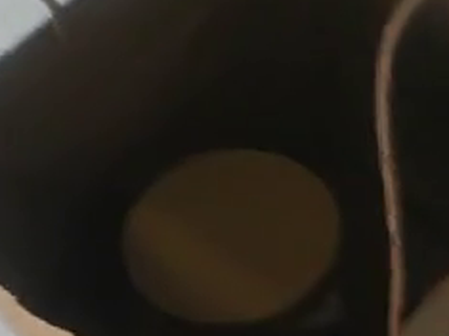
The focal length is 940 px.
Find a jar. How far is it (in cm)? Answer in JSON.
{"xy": [232, 235], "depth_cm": 39.4}
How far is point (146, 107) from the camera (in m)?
0.41
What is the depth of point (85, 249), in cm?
43.2
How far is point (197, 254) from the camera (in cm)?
39.2
